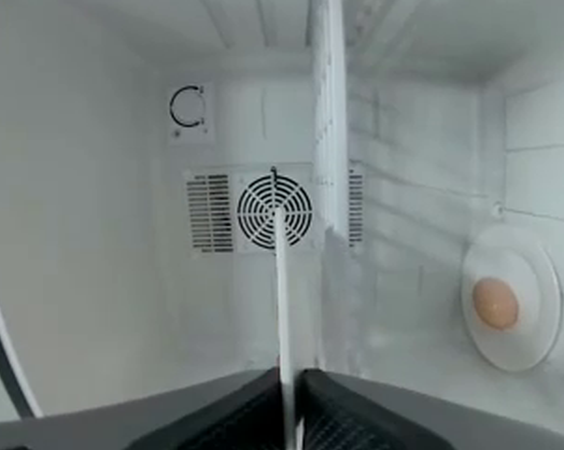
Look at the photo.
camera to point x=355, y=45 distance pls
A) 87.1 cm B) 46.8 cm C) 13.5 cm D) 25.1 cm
D) 25.1 cm
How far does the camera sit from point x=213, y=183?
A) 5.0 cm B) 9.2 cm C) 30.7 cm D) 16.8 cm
C) 30.7 cm
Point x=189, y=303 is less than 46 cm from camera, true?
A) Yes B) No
A) Yes
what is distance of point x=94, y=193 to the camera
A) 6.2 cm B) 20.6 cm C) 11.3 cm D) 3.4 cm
B) 20.6 cm
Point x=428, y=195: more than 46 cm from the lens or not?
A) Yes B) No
B) No
